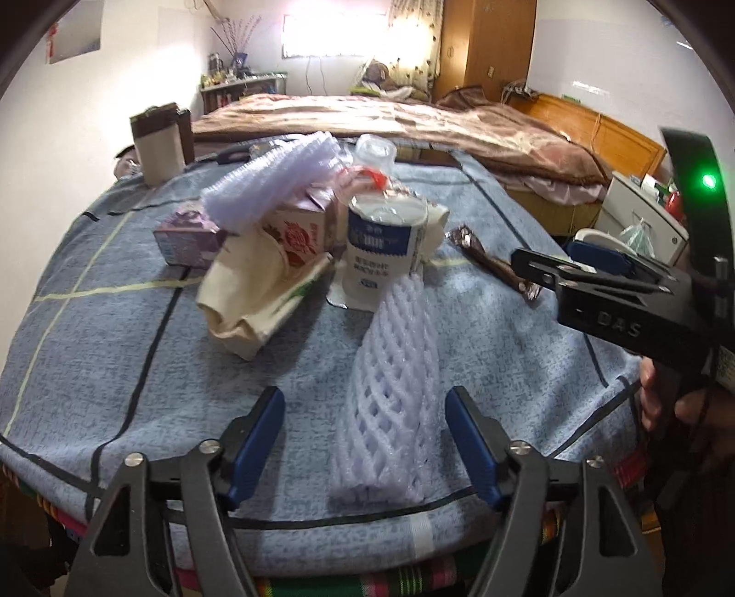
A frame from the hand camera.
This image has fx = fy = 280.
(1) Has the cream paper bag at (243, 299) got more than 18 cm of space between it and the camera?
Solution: no
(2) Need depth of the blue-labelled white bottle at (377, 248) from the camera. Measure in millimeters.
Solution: about 150 mm
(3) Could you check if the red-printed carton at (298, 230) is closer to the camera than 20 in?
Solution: yes
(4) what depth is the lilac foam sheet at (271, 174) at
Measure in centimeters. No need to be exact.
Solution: about 14 cm
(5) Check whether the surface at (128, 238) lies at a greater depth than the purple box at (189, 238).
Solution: yes
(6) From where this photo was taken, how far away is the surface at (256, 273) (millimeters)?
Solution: about 150 mm
